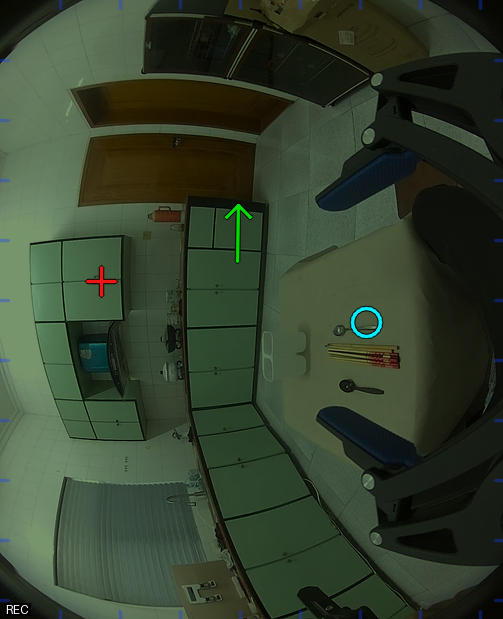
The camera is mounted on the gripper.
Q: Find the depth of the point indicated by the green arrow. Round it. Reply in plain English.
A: Roughly 2.0 meters from the viewpoint.
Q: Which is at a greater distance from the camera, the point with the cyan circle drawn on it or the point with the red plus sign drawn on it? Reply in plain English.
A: The point with the red plus sign drawn on it.
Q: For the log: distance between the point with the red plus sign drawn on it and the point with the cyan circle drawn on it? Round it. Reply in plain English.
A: roughly 2.1 meters
